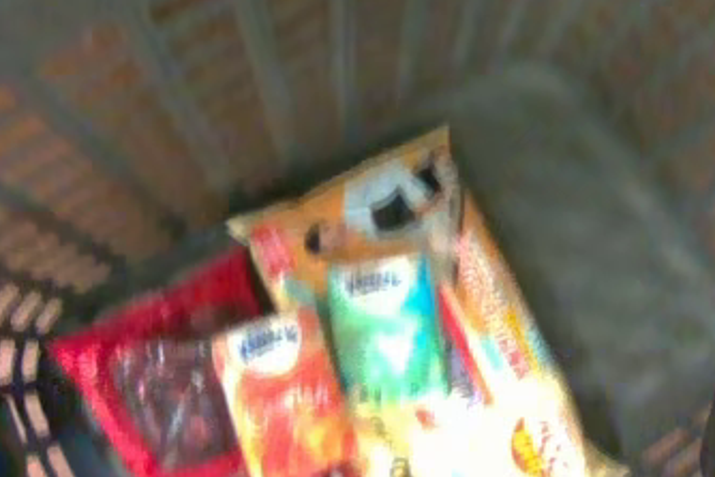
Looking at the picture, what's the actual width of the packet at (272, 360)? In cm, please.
5.4 cm.
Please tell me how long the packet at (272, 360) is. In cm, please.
8.3 cm.
